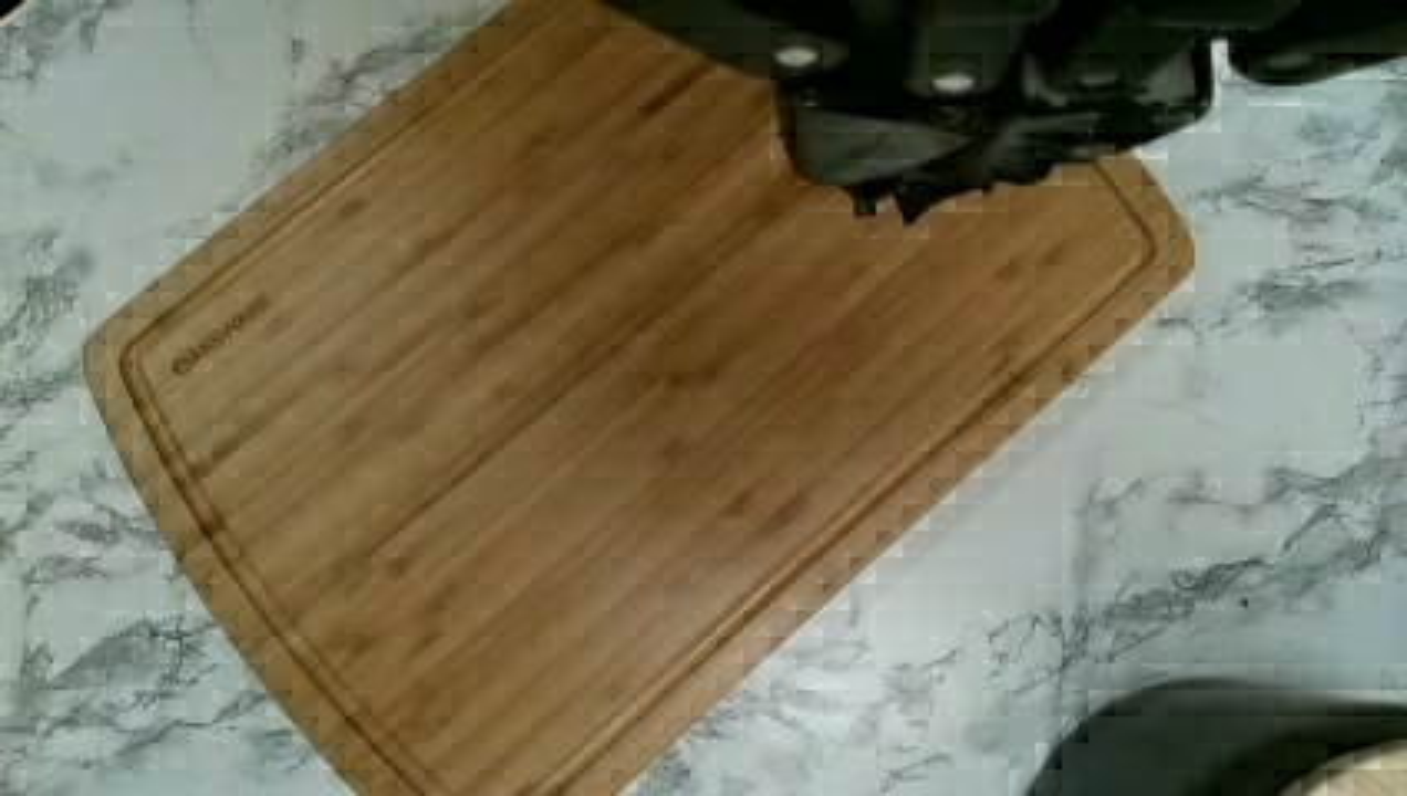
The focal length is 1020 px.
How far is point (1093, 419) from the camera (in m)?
0.440
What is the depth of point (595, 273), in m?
0.446
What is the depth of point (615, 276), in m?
0.445
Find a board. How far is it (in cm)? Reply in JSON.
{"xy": [582, 432], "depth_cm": 43.2}
